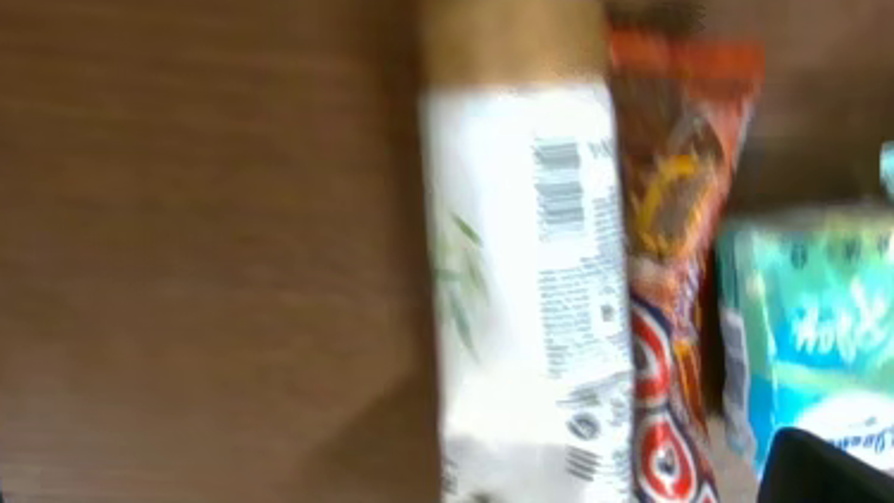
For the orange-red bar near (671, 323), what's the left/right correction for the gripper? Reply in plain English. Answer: Centering the tool tip on the orange-red bar near (671, 323) calls for a sideways translation of 8.1 centimeters right.
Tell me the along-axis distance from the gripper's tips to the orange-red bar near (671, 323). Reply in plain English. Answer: Only counting the approach direction, the orange-red bar near (671, 323) is forward of the fingertip plane by 11.2 centimeters.
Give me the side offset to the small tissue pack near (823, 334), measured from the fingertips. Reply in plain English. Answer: Lining my fingers up with the small tissue pack near (823, 334) takes a sideways move of 12.2 centimeters right.
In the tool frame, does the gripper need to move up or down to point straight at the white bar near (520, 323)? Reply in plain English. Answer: For pointing at the white bar near (520, 323), the required vertical shift in the gripper's own frame is down.
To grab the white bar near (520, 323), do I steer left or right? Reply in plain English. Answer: In this image, the white bar near (520, 323) sits on the gripper's right.
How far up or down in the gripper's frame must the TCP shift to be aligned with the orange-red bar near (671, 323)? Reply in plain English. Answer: For the arm to point straight at the orange-red bar near (671, 323), its up/down shift in gripper coordinates is 5.5 centimeters down.
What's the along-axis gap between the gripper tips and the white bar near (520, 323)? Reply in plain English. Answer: Ignoring sideways offset, the white bar near (520, 323) is ahead of the fingertips along the gripper's pointing direction by 9.4 centimeters.
